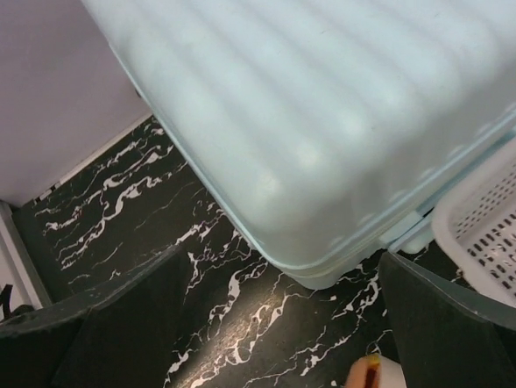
Is the basket near (497, 224) rightward of where the gripper currently is?
a: Yes
b: No
a
What is the depth value of the basket near (497, 224)?
a: 175.5 cm
b: 39.5 cm
c: 18.7 cm
d: 83.3 cm
b
